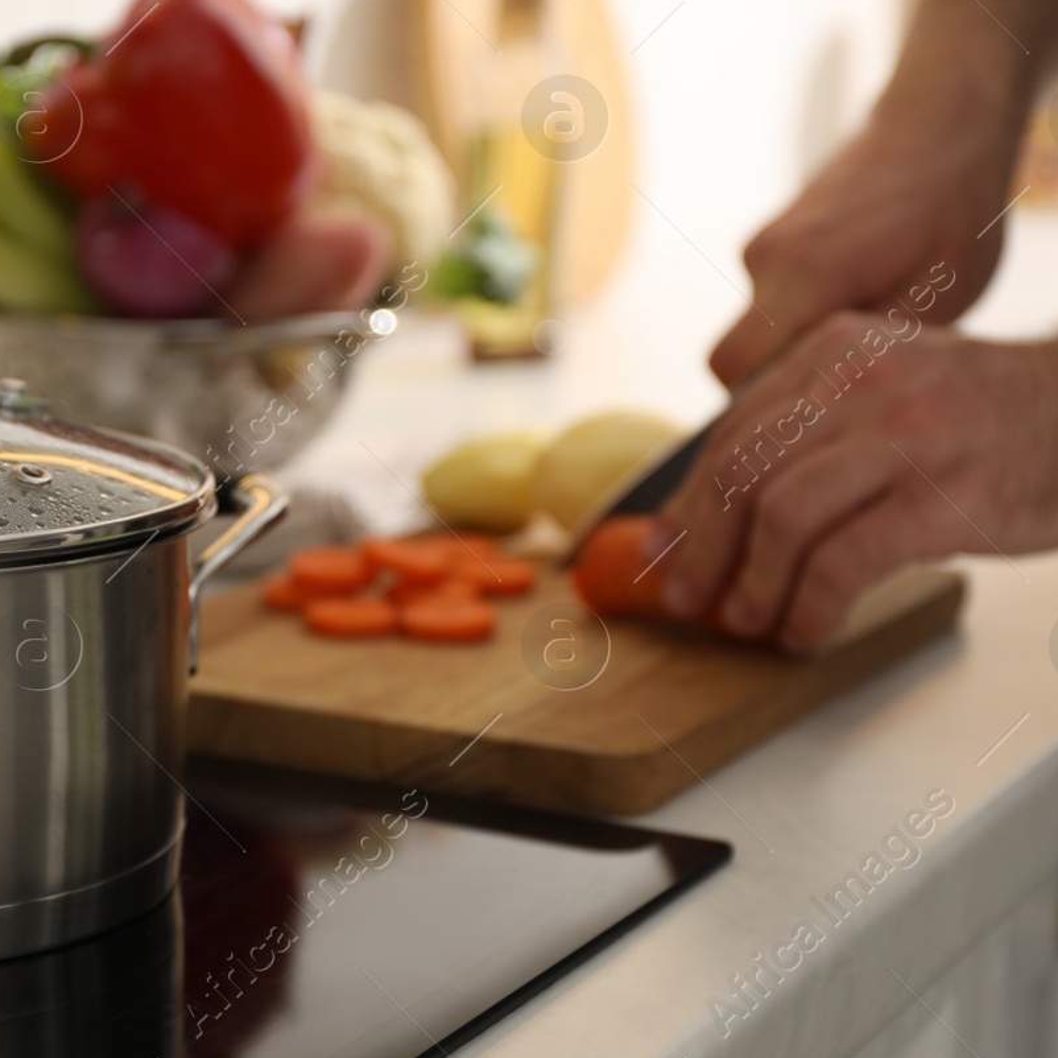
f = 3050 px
Where along the depth axis is the cauliflower at <383, 174>, counting from the camera (centimetres)? Number only.
131.4
Where along the depth axis is the red bell pepper at <186, 112>, counting from the camera (centimetres)? Number only.
121.1
Where along the depth axis is the surface at <176, 144>, counting from the camera (centimetres)? Number only.
121.4
Where along the depth axis is the surface at <966, 470>, counting from the camera (centimetres)? Number only.
98.4
Where along the depth axis is the surface at <63, 548>, counting from the camera (centimetres)? Number only.
82.8
